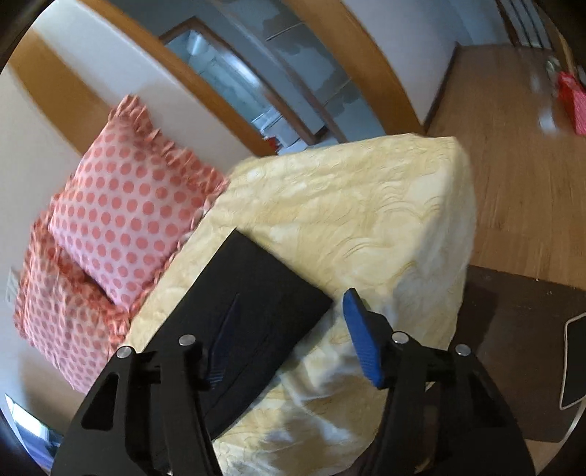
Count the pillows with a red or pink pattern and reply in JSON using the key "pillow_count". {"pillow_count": 2}
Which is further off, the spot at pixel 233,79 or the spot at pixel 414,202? spot at pixel 233,79
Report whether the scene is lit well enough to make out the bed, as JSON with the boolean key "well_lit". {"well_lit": true}
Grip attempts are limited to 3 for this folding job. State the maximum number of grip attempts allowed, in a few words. 3 grip attempts
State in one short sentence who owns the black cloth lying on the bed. The photo can't tell me who owns the black cloth.
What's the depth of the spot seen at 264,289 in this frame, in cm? 16.2
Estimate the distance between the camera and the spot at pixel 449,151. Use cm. 13.0
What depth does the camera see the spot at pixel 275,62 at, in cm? 90.8
